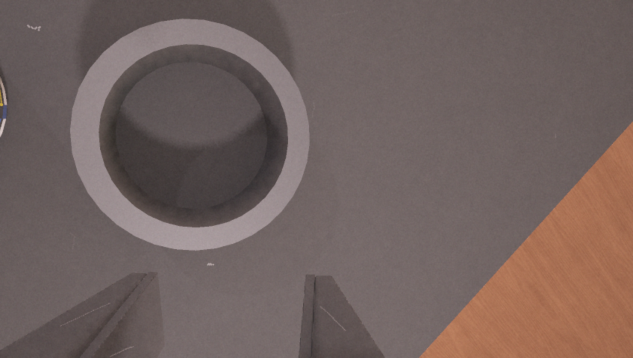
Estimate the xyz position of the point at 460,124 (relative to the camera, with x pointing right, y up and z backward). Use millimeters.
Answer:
(91, 34, -274)

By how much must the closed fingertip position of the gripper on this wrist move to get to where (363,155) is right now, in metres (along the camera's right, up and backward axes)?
(0.045, 0.041, -0.168)

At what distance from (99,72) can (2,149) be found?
7.6cm

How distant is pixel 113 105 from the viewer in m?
0.191

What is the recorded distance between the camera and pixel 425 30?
0.260 metres

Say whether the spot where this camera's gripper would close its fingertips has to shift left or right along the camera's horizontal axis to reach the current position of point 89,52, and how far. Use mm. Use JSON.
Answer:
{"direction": "left", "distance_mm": 92}

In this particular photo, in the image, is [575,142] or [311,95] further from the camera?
[575,142]

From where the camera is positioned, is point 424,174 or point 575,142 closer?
point 424,174

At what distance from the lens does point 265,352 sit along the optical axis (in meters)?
0.250

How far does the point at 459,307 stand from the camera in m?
0.288

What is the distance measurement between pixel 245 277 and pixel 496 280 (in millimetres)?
995

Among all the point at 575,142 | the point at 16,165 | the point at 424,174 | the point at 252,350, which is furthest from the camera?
the point at 575,142

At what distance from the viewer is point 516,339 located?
3.692ft

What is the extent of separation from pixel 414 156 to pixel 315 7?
0.105 m

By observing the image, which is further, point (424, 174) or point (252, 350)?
point (424, 174)

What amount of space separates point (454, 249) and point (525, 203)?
6.2cm

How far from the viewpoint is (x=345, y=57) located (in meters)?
0.247

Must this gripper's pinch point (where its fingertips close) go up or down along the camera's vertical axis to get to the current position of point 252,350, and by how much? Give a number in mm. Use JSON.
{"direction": "down", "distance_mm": 72}

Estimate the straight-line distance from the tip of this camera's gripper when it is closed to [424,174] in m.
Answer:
0.202

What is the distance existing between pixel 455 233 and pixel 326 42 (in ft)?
0.475

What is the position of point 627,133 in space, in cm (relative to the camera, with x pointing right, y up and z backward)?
(83.6, 12.3, -116.7)

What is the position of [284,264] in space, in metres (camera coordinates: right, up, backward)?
(-0.018, -0.049, -0.248)

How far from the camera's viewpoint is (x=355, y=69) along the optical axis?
24.9 cm

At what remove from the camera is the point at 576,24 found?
29.3cm

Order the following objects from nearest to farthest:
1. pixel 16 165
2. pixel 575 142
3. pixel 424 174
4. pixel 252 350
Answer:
pixel 16 165 → pixel 252 350 → pixel 424 174 → pixel 575 142

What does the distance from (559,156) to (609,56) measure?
0.263 feet

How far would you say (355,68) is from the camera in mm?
249
